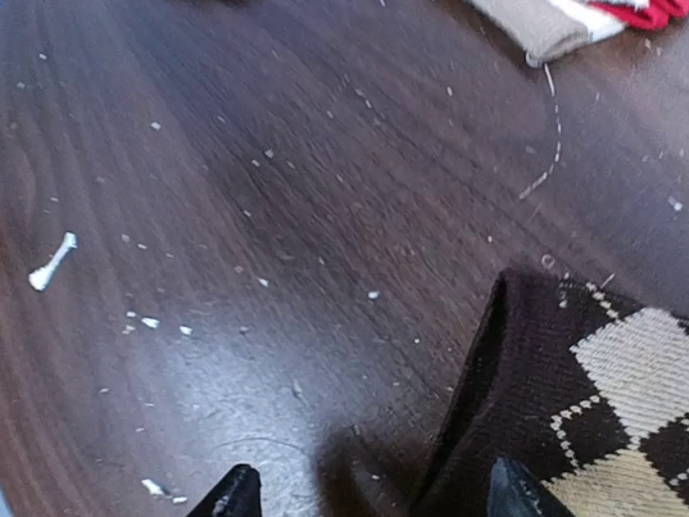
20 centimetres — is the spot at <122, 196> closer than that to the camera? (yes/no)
Yes.

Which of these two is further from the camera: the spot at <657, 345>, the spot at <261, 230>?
The spot at <261, 230>.

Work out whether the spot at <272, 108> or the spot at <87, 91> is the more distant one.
The spot at <87, 91>.

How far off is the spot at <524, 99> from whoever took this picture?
13.2 centimetres.

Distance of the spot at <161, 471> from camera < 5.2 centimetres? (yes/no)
No.

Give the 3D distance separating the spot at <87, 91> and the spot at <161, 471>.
18.0 centimetres.

